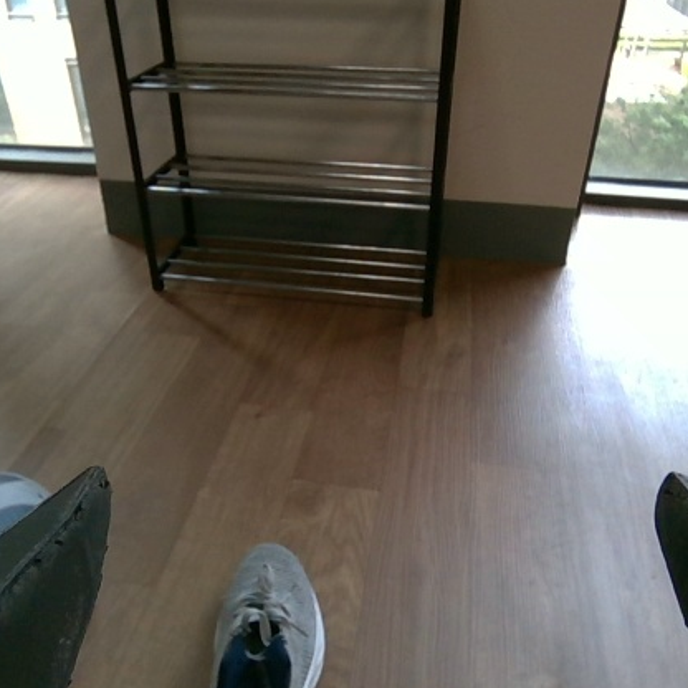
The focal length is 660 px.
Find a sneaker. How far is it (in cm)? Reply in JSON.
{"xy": [268, 632], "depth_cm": 54.2}
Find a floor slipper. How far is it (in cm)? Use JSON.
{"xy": [7, 492], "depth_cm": 74.2}
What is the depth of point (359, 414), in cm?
91.6
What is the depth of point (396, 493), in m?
0.79
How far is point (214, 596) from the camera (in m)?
0.68
